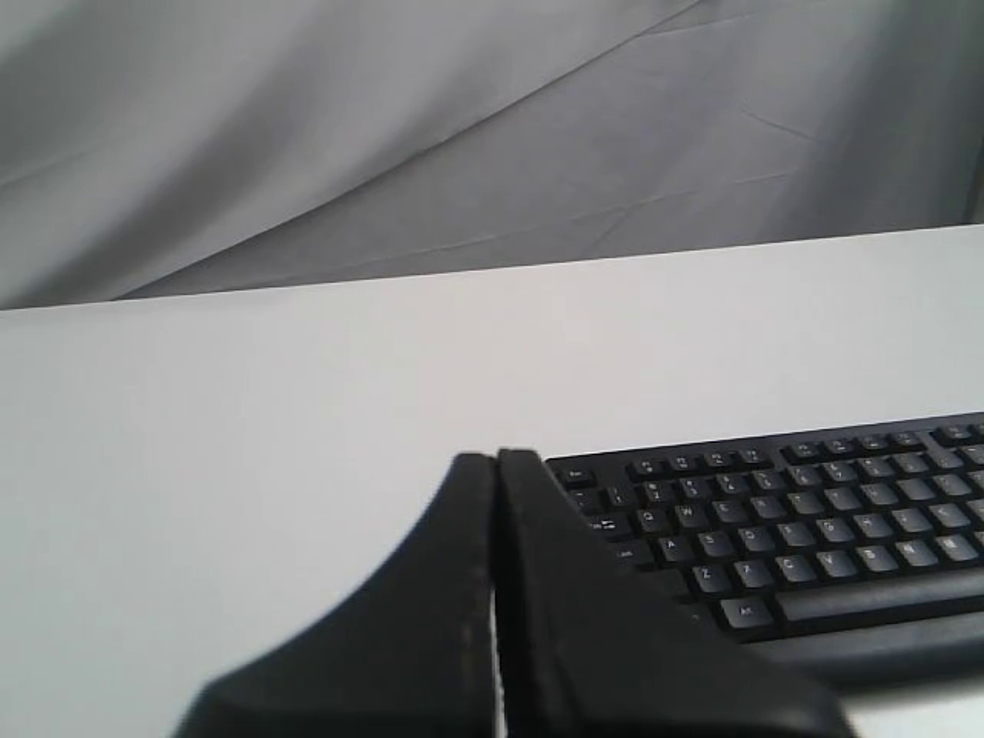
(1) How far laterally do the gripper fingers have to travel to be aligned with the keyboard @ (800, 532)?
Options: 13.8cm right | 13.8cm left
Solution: 13.8cm right
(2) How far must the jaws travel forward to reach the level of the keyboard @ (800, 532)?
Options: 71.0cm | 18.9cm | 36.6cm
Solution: 18.9cm
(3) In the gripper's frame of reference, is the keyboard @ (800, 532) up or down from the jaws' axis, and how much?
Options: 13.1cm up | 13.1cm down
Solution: 13.1cm down
